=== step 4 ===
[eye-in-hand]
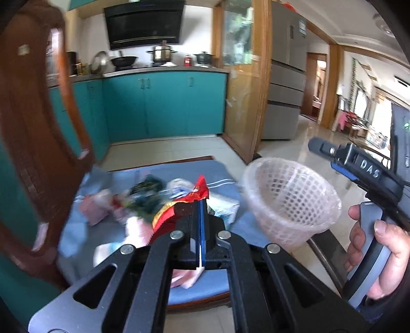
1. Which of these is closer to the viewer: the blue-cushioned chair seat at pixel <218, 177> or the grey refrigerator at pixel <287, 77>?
blue-cushioned chair seat
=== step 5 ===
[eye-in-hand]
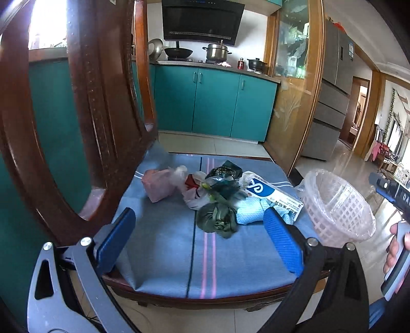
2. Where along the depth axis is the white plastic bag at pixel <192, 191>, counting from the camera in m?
0.29
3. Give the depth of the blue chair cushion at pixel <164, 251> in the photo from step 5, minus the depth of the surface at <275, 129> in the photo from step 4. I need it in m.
-1.53
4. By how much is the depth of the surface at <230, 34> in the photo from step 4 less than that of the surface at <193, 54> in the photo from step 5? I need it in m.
0.32
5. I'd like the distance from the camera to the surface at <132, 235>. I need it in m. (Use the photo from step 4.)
0.20
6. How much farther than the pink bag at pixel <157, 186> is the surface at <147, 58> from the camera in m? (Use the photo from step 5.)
0.04
